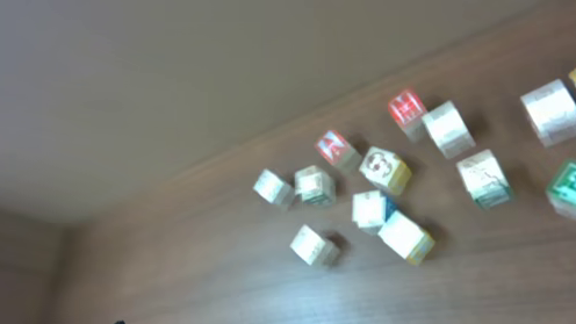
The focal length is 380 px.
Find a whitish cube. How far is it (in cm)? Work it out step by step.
Location: (488, 186)
Endpoints: (473, 156), (495, 205)
Size in the image = √((495 − 473)² + (205 − 156)²) = 54 px
True size ≈ 4.7 cm
Distance = focal length × true size ÷ size in the image = 380 × 4.7 ÷ 54 = 33.1 cm
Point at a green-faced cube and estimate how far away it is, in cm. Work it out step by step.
Location: (315, 181)
Endpoints: (295, 185), (333, 185)
Size in the image = 333 − 295 = 38 px
True size ≈ 4.5 cm
Distance = focal length × true size ÷ size in the image = 380 × 4.5 ÷ 38 = 45.0 cm
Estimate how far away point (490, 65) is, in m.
0.376
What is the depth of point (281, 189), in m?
0.470
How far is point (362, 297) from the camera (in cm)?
37.8
